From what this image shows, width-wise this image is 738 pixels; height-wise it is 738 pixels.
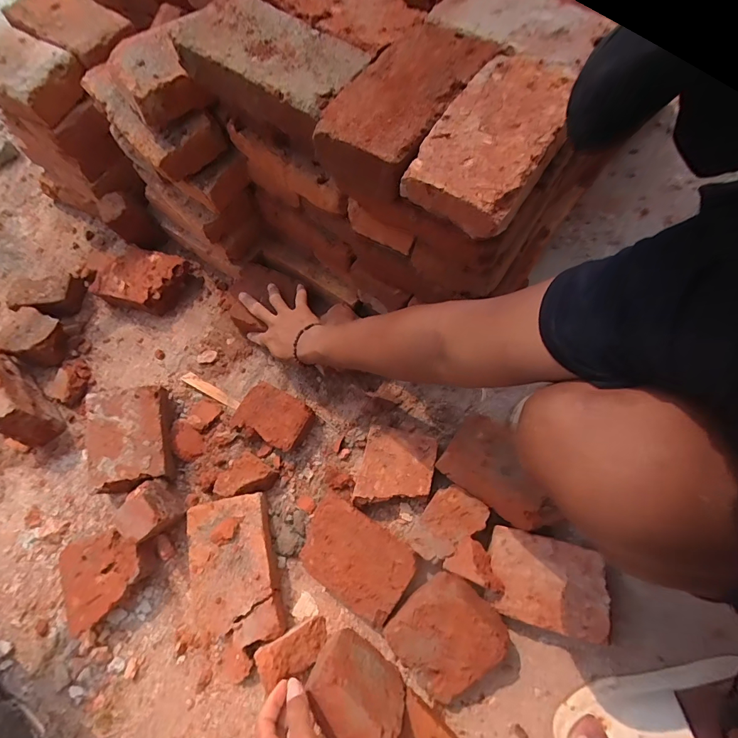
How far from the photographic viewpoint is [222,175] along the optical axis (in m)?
0.557

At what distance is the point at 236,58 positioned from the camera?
0.426 metres

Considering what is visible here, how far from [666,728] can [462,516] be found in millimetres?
298

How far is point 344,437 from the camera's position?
0.637 m

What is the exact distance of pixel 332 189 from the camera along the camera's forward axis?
0.497 metres

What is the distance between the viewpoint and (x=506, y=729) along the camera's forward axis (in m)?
0.506

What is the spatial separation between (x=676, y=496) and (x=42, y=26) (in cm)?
98.2

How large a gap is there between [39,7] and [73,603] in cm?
89.7

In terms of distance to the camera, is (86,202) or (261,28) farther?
(86,202)

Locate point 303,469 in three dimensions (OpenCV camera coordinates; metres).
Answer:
(-0.100, 0.152, 0.623)

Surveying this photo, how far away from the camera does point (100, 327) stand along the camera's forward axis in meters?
0.725

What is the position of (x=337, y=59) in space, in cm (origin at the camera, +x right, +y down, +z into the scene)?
(-3.3, -32.1, 42.3)

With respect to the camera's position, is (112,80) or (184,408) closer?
(112,80)

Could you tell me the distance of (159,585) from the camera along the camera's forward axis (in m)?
0.578

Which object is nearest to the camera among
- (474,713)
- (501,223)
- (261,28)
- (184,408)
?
(501,223)

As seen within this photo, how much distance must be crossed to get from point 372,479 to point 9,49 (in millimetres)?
819

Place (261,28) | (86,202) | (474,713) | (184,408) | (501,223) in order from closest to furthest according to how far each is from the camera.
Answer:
(501,223)
(261,28)
(474,713)
(184,408)
(86,202)

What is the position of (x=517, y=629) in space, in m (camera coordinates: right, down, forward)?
(0.196, 0.344, 0.540)

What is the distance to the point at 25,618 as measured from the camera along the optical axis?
1.868 feet

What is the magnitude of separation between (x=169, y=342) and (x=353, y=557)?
472 millimetres

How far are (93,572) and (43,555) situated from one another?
128mm

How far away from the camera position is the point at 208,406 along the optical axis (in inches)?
25.69

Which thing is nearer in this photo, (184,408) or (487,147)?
(487,147)
